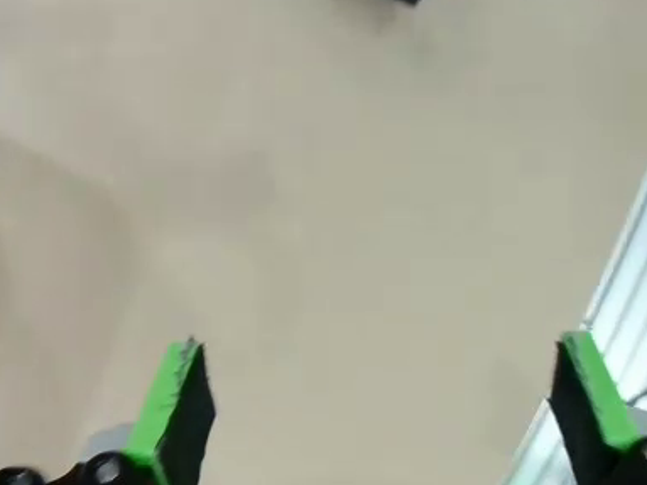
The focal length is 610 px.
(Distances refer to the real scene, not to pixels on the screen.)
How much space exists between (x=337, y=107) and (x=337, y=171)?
0.122 feet

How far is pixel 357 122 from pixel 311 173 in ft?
0.130

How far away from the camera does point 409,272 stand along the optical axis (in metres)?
0.359

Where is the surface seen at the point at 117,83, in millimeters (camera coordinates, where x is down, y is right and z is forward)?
(-91, -121, 336)

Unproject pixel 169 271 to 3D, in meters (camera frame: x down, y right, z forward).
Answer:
(0.016, -0.089, 0.346)

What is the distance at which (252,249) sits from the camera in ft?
1.147

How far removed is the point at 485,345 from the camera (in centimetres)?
36.6

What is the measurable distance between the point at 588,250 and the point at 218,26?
26.8 centimetres

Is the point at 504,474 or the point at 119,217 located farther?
the point at 504,474

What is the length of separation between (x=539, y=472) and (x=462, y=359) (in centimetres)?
25.3

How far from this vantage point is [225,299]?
0.350 meters

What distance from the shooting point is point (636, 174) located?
1.207 ft

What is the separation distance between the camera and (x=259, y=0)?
0.340 meters

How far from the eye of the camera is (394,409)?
0.364 metres

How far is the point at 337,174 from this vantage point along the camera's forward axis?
351mm

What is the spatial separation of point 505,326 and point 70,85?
302 mm

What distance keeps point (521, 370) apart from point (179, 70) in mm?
278

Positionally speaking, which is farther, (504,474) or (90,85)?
(504,474)

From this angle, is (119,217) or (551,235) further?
(551,235)

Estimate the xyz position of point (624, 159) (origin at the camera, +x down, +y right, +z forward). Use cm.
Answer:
(-5.5, 19.7, 36.6)

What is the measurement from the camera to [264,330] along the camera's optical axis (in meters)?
0.353
